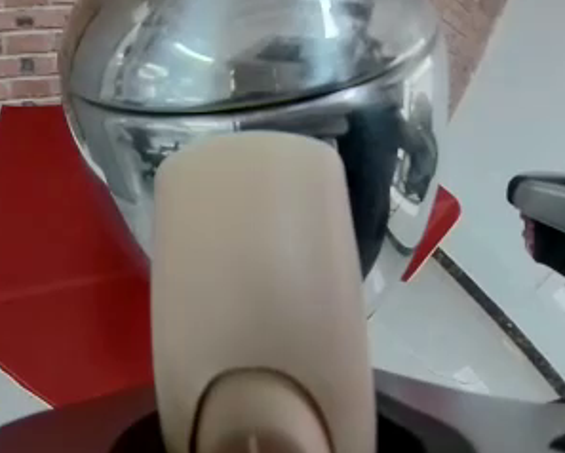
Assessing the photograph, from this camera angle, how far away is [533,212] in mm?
177

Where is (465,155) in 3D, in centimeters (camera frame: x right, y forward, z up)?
(113.6, 157.8, 43.5)

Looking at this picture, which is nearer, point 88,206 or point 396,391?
point 396,391

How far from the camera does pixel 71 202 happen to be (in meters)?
0.398

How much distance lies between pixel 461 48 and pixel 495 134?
0.532 meters

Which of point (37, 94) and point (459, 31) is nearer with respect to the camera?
point (37, 94)

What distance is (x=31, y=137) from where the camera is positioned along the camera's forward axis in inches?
19.02

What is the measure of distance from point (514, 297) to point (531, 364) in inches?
16.82

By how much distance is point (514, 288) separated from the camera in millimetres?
1416

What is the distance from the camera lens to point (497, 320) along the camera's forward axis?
147.5 centimetres

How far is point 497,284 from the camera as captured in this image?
150.3 centimetres

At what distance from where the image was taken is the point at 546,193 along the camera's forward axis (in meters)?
0.167

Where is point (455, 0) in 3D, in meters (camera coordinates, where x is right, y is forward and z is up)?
(0.813, 0.997, 1.043)

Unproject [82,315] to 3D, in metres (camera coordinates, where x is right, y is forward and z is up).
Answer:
(-0.272, 0.338, -0.123)

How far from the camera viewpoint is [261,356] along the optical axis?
63 mm

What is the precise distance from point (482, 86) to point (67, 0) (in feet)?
6.460

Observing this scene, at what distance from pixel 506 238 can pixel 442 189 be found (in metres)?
1.049

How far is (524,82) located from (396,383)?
190.9 centimetres

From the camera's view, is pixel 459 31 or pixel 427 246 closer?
pixel 427 246

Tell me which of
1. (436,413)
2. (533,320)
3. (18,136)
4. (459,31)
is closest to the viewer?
(436,413)

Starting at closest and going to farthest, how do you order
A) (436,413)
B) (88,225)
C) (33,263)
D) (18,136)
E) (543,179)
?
(436,413) < (543,179) < (33,263) < (88,225) < (18,136)

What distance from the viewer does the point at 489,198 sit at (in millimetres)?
1496

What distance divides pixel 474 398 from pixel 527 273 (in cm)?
186.9
